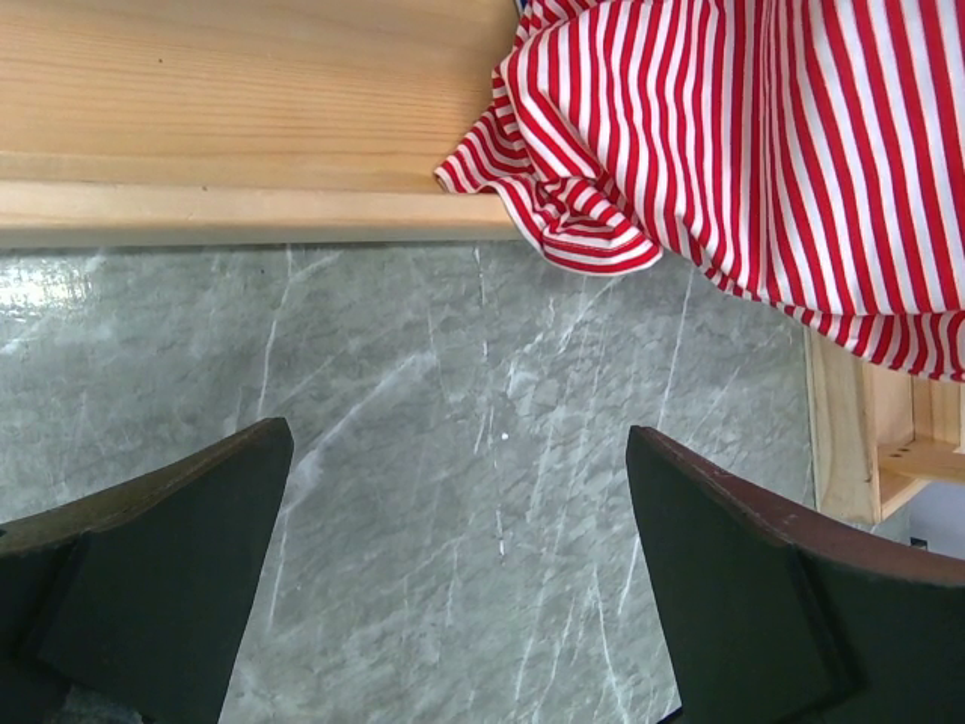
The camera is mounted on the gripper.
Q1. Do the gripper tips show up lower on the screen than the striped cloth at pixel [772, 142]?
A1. yes

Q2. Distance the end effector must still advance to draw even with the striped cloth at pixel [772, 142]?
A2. ~12.7cm

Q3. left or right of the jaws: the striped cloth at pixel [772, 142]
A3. right

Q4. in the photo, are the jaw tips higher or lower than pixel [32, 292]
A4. lower

